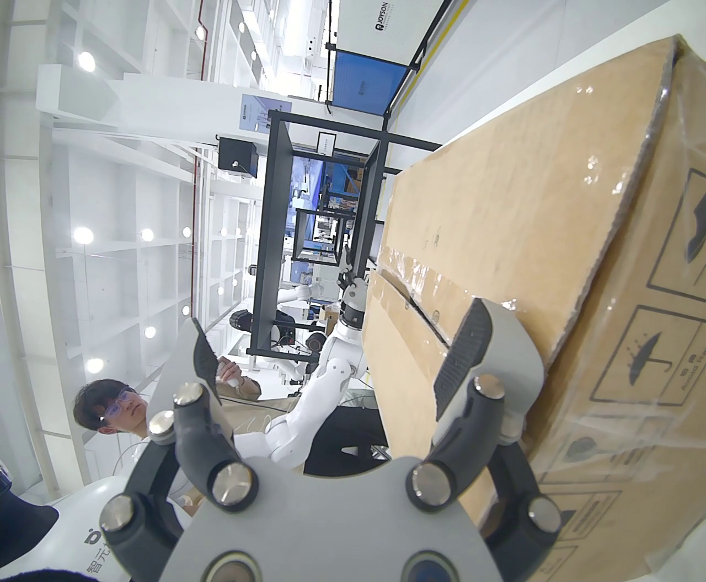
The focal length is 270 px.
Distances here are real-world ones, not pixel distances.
Estimate the distance that separates pixel column 249, row 403 and pixel column 125, row 355. Tell me briefly.
About 166.1 inches, straight-line.
Tell me how far it is between pixel column 353, row 5 and pixel column 145, row 103. Tell me briefly.
roughly 95.0 inches
Find the depth of pixel column 353, row 5. Tell me briefly.
Somewhere near 86.1 inches.
Where along the depth axis is pixel column 145, row 103, counting from the camera? Answer in a sentence.
Pixel column 145, row 103 sits about 108.8 inches away.
